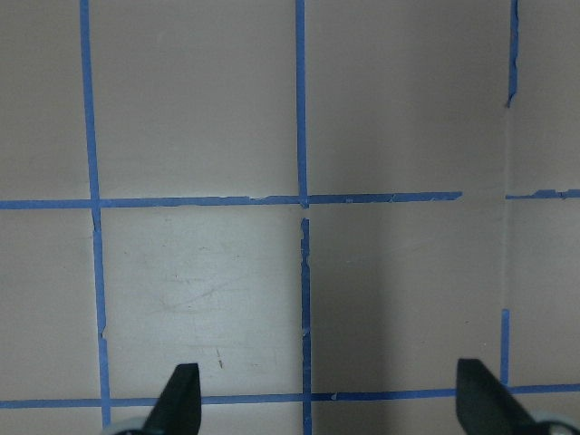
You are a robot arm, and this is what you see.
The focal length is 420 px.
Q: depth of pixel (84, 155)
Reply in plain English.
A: Maybe 48.2cm.
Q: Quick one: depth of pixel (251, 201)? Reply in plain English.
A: About 49.0cm.
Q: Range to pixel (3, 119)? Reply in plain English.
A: Estimated at 47.6cm.
